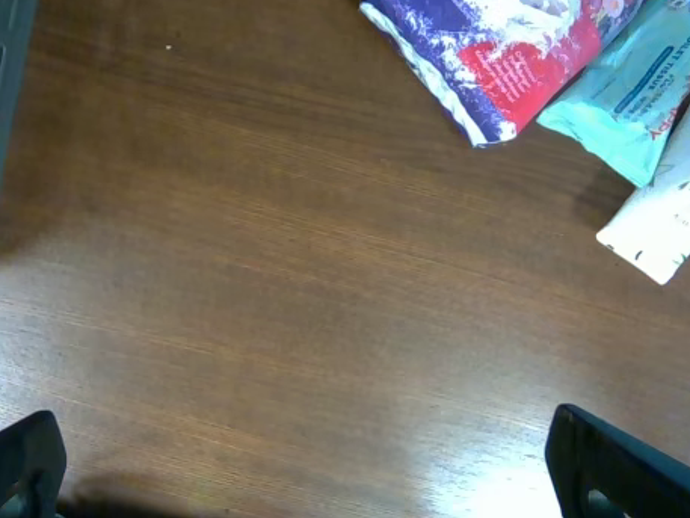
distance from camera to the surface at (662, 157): 34.9 cm
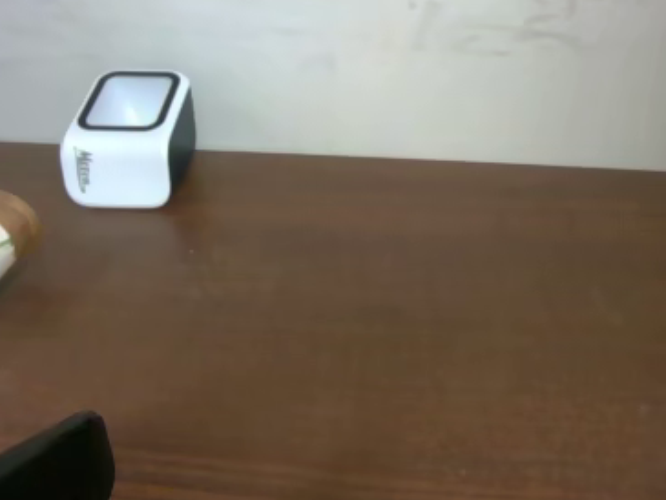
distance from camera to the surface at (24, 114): 66.0 cm
